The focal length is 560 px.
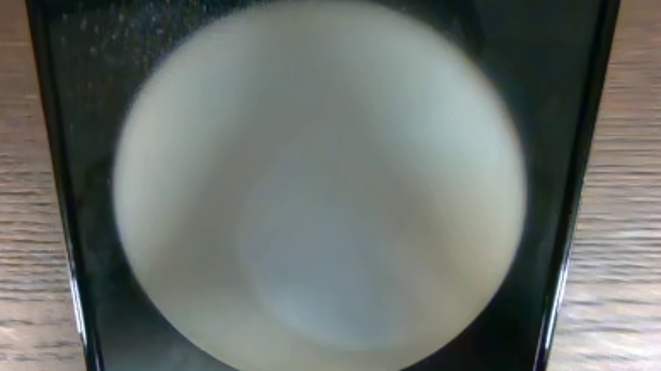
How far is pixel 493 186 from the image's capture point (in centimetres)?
7.6

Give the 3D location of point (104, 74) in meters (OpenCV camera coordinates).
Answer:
(-0.029, -0.014, 0.071)

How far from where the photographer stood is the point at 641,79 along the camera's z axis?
4.55 inches

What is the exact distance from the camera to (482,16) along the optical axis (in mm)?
71

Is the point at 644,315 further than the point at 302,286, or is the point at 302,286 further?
the point at 644,315

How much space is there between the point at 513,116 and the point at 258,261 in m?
0.040

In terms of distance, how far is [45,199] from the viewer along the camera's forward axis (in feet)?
0.404

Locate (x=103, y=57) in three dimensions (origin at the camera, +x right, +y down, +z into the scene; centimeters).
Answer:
(-2.9, -1.6, 7.1)

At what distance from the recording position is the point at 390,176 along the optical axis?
0.246 ft

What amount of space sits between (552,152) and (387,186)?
2.2 cm

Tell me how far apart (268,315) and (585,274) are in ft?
0.281

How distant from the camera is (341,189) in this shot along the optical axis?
0.075 meters

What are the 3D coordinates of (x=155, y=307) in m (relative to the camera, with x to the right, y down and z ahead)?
(-0.026, 0.018, 0.080)

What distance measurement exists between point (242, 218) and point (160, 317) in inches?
0.81

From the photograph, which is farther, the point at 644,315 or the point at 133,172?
the point at 644,315

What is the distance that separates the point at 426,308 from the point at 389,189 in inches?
0.77

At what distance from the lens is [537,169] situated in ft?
0.248

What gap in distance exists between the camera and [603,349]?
5.40 inches

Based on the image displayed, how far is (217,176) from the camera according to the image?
0.074 metres

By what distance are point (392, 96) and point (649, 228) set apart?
0.088m

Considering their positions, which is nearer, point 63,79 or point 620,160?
point 63,79
